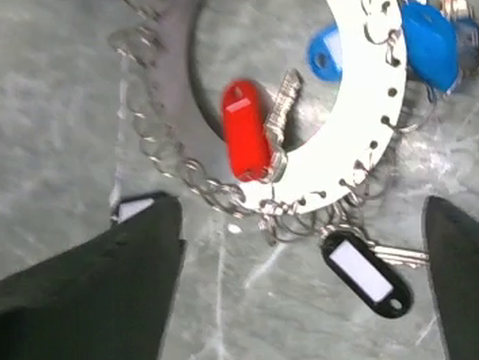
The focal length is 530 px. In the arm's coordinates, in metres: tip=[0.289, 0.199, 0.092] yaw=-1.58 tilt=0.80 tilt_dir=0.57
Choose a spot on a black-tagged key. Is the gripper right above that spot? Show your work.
Black-tagged key: at (347, 253)
Where the gripper would land: (409, 147)
Error right in the image ≈ -0.027 m
Error up in the image ≈ -0.052 m
Image right, in the arm's axes = (cos(yaw), sin(yaw)) = (cos(-1.58), sin(-1.58)) = (-0.009, -1.000)
Image up, in the arm's axes = (-sin(yaw), cos(yaw)) = (1.000, -0.009)
Move = error right * image right + error up * image up = -0.027 * (-0.009, -1.000) + (-0.052) * (1.000, -0.009) = (-0.052, 0.027) m
Goal = tip + move = (0.289, 0.199) + (-0.052, 0.027) = (0.237, 0.226) m
Length of the move = sqrt((-0.052)^2 + 0.027^2) = 0.059 m
Lined up (within 0.02 m)? 0.059 >= 0.02, so no
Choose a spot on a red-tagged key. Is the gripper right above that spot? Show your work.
Red-tagged key: at (248, 145)
Where the gripper would land: (409, 147)
Error right in the image ≈ -0.071 m
Error up in the image ≈ -0.004 m
Image right, in the arm's axes = (cos(yaw), sin(yaw)) = (cos(-1.58), sin(-1.58)) = (-0.009, -1.000)
Image up, in the arm's axes = (-sin(yaw), cos(yaw)) = (1.000, -0.009)
Move = error right * image right + error up * image up = -0.071 * (-0.009, -1.000) + (-0.004) * (1.000, -0.009) = (-0.003, 0.071) m
Goal = tip + move = (0.289, 0.199) + (-0.003, 0.071) = (0.286, 0.270) m
Length of the move = sqrt((-0.003)^2 + 0.071^2) = 0.071 m
Lined up (within 0.02 m)? 0.071 >= 0.02, so no
